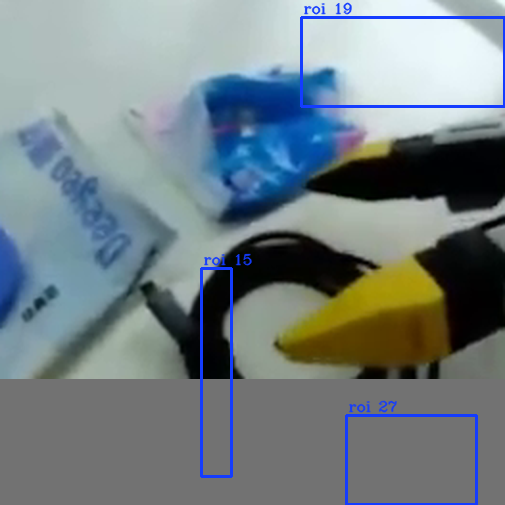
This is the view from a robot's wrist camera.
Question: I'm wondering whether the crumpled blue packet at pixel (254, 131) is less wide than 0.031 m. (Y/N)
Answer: N.

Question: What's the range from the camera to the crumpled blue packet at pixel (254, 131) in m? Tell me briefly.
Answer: It's 0.227 m away.

